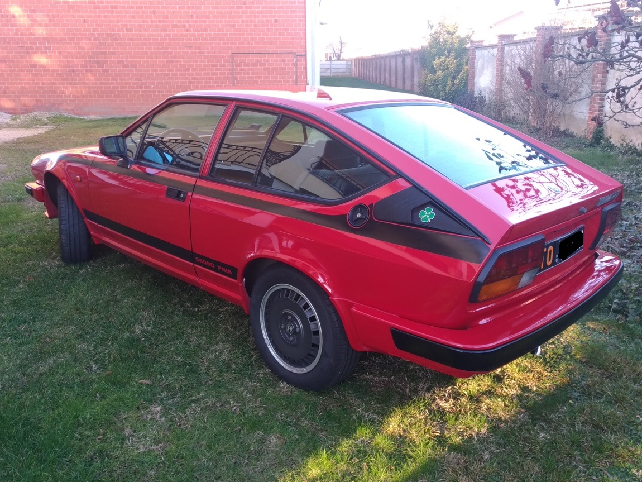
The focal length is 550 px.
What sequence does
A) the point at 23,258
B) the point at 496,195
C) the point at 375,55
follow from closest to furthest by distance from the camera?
the point at 496,195, the point at 23,258, the point at 375,55

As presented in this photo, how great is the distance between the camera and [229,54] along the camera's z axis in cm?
1663

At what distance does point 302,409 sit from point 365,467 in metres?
0.52

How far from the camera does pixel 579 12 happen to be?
13.3 m

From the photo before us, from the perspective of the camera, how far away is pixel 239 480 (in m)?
2.44

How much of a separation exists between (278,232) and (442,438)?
1326 mm

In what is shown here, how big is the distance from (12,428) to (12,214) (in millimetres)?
4395

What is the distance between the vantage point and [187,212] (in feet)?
11.2

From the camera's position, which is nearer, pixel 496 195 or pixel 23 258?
pixel 496 195

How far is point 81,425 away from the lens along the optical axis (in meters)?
2.78

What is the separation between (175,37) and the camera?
1638cm

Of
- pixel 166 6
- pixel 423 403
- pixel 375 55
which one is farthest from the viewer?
pixel 375 55

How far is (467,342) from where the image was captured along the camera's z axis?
91.2 inches

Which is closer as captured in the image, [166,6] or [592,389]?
[592,389]

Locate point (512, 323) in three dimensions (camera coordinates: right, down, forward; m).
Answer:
(0.86, 0.37, 2.45)

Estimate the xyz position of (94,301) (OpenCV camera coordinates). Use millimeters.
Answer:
(-1712, 455, 4113)

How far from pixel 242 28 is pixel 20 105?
24.2ft

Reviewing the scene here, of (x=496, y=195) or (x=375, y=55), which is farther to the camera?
(x=375, y=55)

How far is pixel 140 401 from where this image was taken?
2.98 m

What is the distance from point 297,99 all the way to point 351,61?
36.3 meters

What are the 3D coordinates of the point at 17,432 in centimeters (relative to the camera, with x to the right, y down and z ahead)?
(-151, 95, 270)

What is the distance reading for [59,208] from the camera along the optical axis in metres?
4.70

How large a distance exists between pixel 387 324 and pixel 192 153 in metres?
1.82
